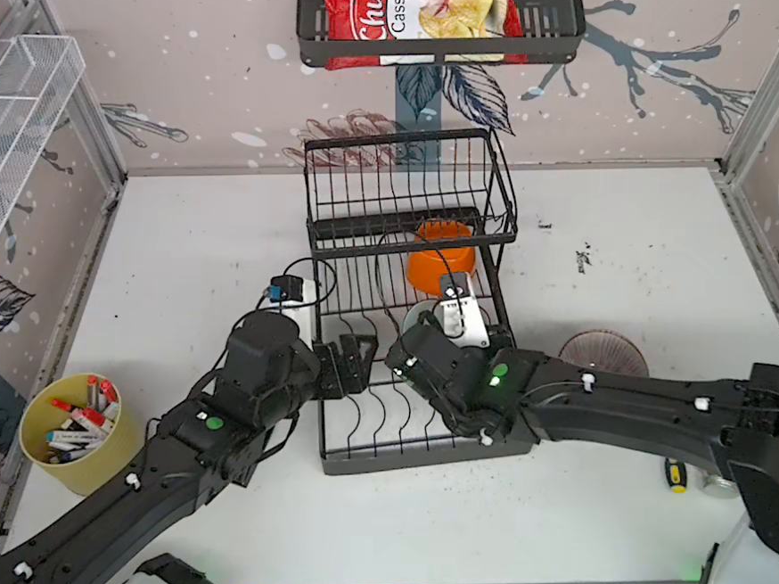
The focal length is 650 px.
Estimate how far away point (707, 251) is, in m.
1.112
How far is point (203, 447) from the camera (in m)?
0.582
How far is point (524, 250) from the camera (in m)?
1.112
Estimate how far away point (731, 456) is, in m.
0.453
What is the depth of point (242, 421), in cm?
63.2
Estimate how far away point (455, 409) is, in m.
0.663
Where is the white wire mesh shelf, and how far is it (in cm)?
(18, 97), 89.7 cm
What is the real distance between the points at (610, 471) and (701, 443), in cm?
43.1
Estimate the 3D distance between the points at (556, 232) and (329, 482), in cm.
57.2
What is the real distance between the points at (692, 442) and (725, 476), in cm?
3.5
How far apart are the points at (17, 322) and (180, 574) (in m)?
0.505
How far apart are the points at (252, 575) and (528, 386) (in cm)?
46.2
